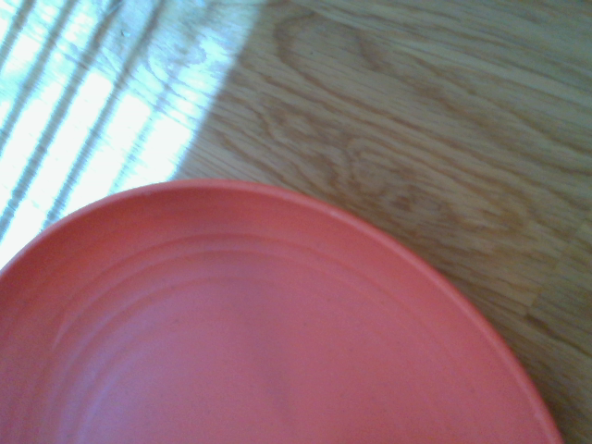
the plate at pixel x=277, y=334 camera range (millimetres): 186
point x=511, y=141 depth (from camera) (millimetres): 167
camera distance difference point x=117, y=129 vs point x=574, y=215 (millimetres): 54
